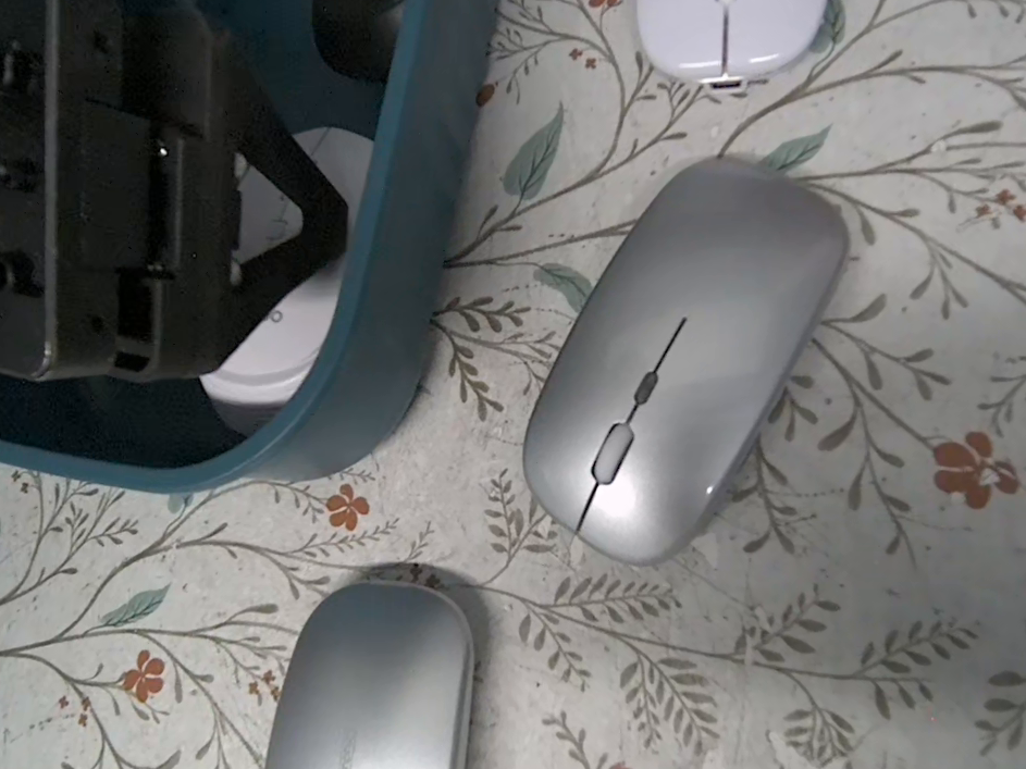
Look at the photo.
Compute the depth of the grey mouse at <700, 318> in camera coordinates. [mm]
The depth is 191 mm.
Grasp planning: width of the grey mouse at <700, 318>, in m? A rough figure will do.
Around 0.06 m, I'd say.
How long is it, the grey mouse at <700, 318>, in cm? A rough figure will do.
Approximately 11 cm.
